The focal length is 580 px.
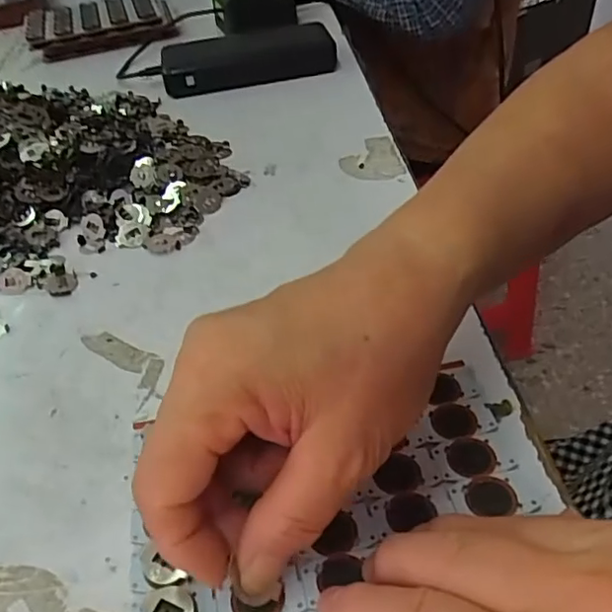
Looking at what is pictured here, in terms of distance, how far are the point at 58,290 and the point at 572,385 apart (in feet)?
3.773

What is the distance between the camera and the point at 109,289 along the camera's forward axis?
0.331 metres

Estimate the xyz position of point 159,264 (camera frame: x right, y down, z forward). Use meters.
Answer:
(-0.087, -0.025, 0.344)

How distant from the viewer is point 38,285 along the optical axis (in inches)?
13.15

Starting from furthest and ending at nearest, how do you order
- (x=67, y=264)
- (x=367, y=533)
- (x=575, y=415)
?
(x=575, y=415)
(x=67, y=264)
(x=367, y=533)

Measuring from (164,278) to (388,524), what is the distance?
192 mm

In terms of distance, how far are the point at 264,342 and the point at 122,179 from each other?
280 mm

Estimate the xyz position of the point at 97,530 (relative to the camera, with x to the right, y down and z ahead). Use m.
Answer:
(-0.082, 0.088, 0.220)

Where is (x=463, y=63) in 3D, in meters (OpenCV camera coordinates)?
(0.213, -0.328, 0.829)

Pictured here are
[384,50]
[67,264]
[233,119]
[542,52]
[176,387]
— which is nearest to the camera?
[176,387]

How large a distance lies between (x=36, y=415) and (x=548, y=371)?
1188mm

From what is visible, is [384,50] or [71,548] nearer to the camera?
[71,548]

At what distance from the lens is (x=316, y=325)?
0.555 ft

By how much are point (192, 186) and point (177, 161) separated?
26 millimetres

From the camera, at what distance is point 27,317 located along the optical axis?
1.043 ft

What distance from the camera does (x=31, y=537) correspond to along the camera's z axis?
218mm

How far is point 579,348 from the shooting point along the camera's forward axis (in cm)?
129.0

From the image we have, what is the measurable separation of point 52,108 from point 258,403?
0.371 metres

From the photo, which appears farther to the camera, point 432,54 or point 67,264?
point 432,54

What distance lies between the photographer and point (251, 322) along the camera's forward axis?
0.175 metres

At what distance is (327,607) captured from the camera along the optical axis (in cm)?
18.1

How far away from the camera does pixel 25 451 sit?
24.9 centimetres

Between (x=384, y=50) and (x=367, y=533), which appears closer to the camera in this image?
(x=367, y=533)
